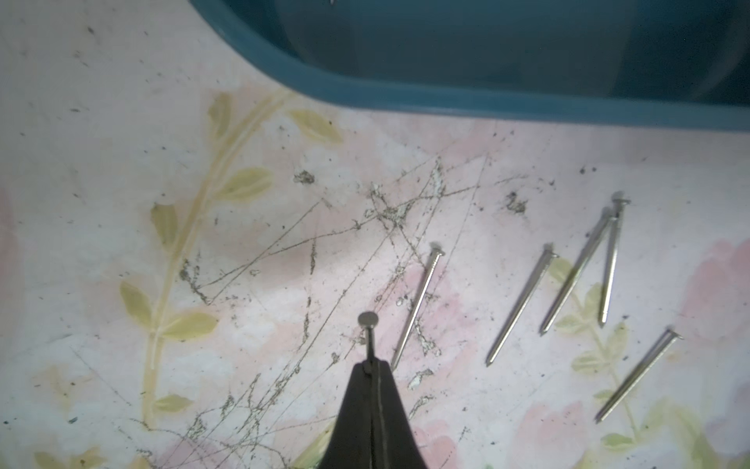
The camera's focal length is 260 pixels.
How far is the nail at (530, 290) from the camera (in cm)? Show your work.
Real span ≈ 7.3 cm
Edge pixels: (494, 360), (553, 246)
Span in the image = √((553 − 494)² + (360 − 246)²) = 128 px
Distance = focal length × real span ÷ span in the image = 260 × 7.3 ÷ 128 = 14.8 cm
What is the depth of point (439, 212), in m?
0.139
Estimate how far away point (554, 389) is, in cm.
17.0
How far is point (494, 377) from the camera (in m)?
0.165
